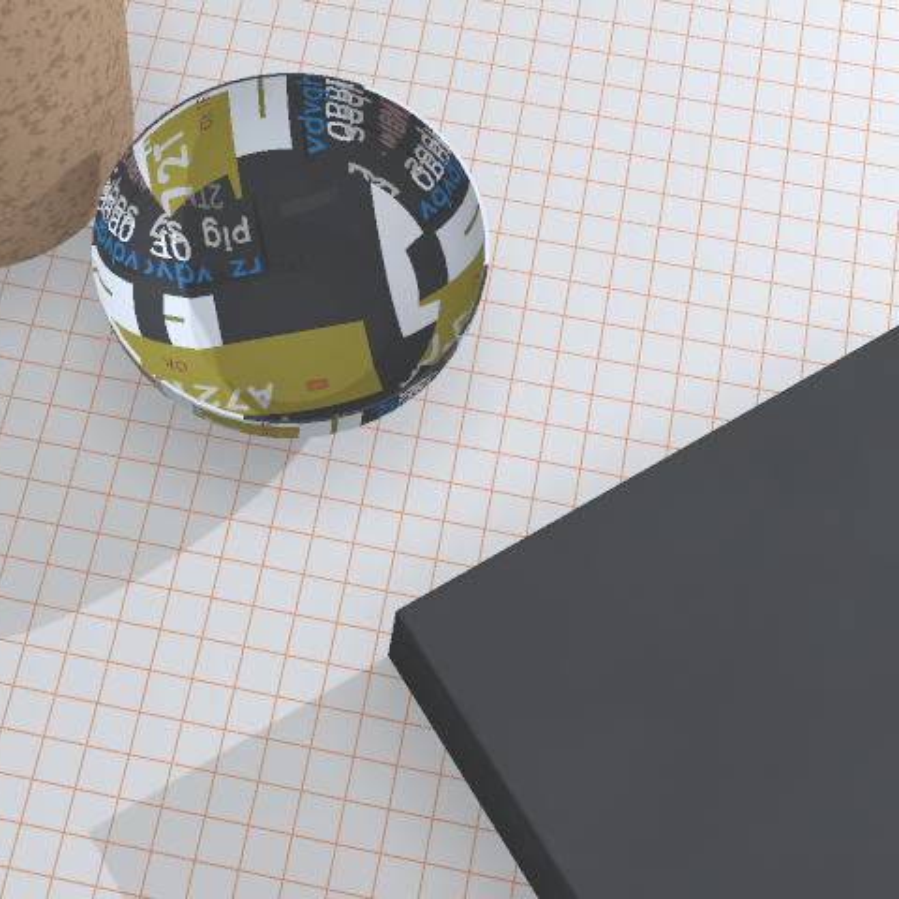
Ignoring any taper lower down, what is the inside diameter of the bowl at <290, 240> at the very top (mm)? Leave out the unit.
133

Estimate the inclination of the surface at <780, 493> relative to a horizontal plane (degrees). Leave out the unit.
0

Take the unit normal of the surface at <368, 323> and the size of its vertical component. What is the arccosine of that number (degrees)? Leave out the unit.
0

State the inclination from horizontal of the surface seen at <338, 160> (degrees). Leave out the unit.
53

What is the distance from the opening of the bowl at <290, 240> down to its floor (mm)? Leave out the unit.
51

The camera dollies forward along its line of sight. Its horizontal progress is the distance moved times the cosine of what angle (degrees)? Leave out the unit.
68

